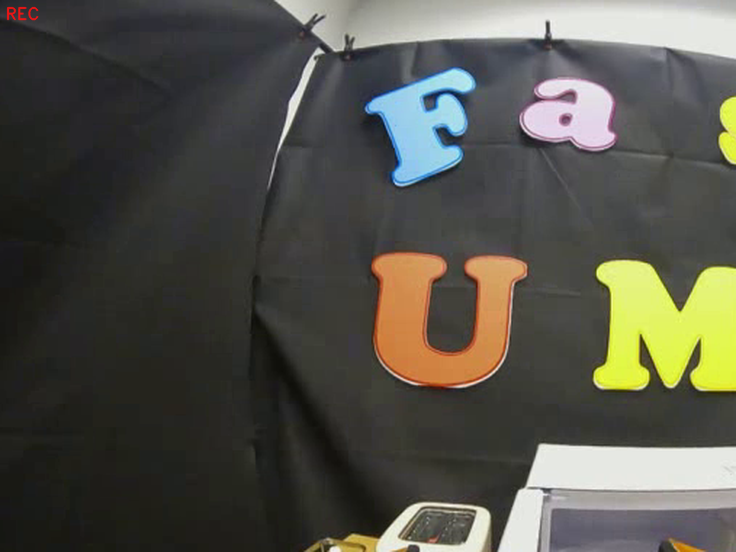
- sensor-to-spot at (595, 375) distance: 764 mm.
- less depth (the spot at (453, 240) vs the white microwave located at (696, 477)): The white microwave located at (696, 477).
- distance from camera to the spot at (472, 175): 973 mm.
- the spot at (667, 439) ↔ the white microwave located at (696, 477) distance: 352 mm.
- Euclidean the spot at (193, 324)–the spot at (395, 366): 410 mm.
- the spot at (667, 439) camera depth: 673 mm.
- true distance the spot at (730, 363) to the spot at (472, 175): 701 mm.
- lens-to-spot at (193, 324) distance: 854 mm.
